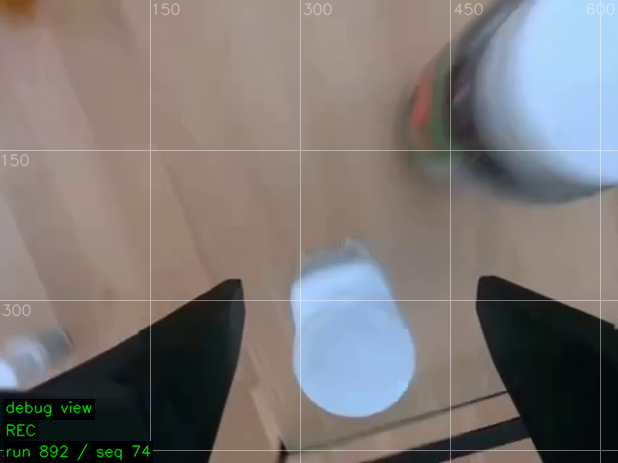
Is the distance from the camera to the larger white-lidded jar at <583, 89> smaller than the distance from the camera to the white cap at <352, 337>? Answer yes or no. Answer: yes
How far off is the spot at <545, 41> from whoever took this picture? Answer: 8.9 centimetres
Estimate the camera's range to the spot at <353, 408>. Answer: 14.1 centimetres
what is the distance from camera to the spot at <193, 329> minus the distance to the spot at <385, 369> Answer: -6.1 centimetres
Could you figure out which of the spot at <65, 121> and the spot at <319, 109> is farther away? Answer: the spot at <65, 121>
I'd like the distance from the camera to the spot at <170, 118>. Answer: 35.5 centimetres
